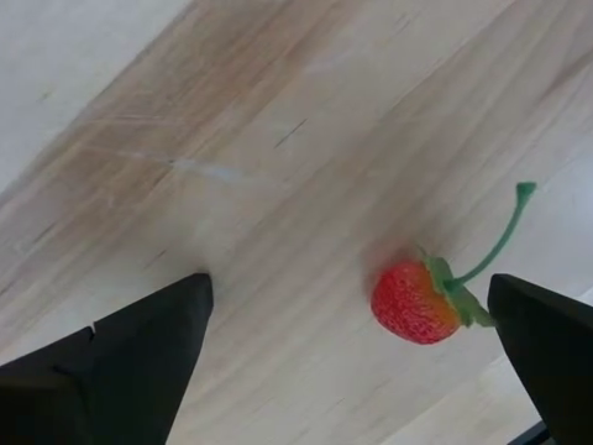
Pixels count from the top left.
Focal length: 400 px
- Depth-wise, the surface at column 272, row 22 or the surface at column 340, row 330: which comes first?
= surface at column 272, row 22
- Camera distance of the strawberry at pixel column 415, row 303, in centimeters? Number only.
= 10.2
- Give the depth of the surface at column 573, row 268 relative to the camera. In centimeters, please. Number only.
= 12.1
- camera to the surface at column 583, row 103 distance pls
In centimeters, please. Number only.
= 10.1
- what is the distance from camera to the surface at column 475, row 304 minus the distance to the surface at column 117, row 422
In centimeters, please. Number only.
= 3.3
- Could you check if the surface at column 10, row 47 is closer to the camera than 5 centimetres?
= no
